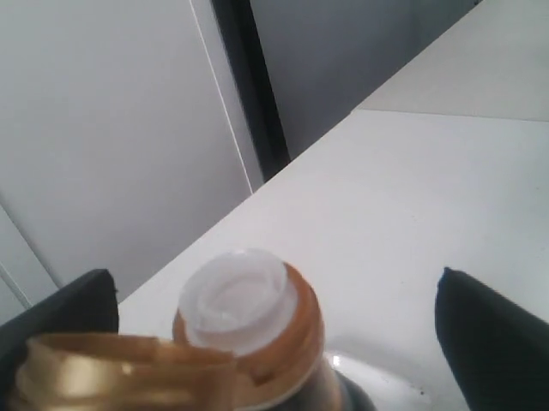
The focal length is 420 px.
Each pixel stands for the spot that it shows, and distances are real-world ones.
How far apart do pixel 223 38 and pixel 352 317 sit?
732 mm

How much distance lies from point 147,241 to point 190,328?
95.0 cm

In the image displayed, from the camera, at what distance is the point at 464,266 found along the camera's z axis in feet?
1.326

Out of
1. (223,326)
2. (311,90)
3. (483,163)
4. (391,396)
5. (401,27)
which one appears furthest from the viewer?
(401,27)

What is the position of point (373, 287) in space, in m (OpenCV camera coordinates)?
(0.097, 0.098, 0.411)

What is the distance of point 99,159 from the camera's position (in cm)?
88.7

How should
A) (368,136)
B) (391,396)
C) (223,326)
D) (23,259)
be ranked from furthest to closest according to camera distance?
(23,259)
(368,136)
(391,396)
(223,326)

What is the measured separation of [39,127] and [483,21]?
102.8 cm

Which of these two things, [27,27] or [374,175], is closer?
[374,175]

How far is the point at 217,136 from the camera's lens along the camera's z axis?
3.390 feet

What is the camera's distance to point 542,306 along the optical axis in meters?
0.348

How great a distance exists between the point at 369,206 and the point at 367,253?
8.5cm

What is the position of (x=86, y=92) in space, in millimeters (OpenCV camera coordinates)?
(-364, -185, 830)

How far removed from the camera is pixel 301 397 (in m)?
0.118

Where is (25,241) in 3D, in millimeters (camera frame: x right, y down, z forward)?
(-482, 106, 830)

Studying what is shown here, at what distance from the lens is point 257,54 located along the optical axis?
0.979 metres

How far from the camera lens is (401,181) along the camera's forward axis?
54.5 cm

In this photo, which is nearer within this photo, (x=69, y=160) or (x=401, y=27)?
(x=69, y=160)

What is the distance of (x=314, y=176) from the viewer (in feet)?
2.021

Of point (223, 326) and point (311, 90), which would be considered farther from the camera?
point (311, 90)

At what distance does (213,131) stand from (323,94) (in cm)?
42.2

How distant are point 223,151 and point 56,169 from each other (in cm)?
38.1

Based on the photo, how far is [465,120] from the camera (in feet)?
2.091
